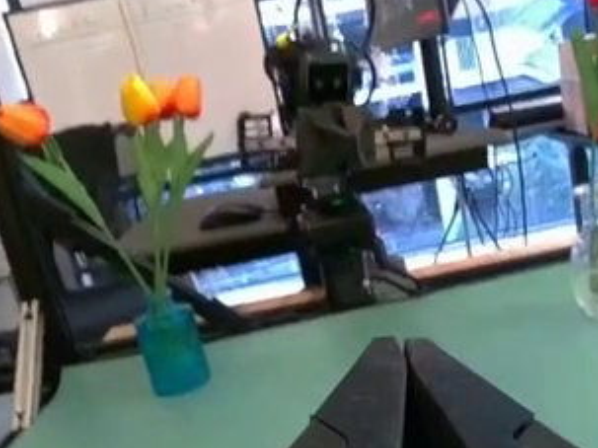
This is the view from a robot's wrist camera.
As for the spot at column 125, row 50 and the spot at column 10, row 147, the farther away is the spot at column 125, row 50.
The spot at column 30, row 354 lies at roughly 0.7 meters from the camera.
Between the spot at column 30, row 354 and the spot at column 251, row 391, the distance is 0.3 meters.
